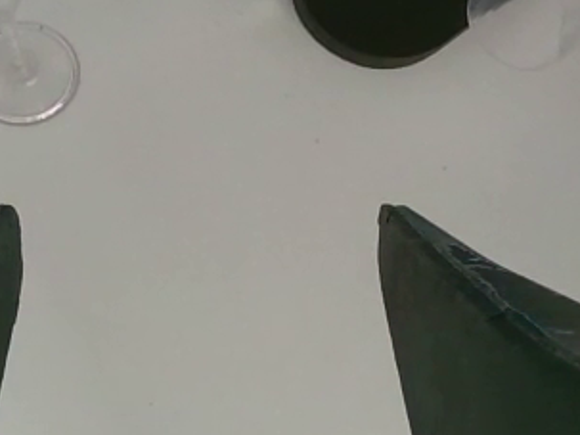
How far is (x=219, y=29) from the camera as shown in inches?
18.89

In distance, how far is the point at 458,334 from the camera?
10.8cm

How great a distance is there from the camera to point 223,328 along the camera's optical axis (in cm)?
43.8

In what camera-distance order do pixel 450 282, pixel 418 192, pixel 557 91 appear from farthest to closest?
pixel 557 91 > pixel 418 192 > pixel 450 282

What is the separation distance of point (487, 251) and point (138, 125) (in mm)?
229

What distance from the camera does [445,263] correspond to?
11.4 centimetres

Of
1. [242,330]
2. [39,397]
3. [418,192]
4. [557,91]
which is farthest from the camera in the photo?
[557,91]

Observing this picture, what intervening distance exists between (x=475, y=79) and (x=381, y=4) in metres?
0.081

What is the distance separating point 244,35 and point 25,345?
0.235 meters

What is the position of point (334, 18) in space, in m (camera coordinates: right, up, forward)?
(0.028, 0.129, 0.479)

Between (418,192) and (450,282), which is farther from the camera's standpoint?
(418,192)

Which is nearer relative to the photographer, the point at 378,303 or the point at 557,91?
the point at 378,303

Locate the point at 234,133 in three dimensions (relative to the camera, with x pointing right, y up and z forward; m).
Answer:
(-0.035, 0.053, 0.466)

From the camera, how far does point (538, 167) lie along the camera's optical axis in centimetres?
49.9

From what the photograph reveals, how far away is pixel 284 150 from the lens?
469mm

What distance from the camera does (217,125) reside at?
465 millimetres

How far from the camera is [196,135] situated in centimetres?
46.1

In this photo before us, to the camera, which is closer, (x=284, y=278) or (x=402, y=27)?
(x=284, y=278)

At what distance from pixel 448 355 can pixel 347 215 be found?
35.6 cm

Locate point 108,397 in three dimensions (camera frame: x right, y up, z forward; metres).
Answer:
(-0.102, -0.099, 0.418)

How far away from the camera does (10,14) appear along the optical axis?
343mm

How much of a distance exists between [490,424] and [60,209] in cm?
37.5

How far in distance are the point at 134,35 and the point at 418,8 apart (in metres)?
0.188
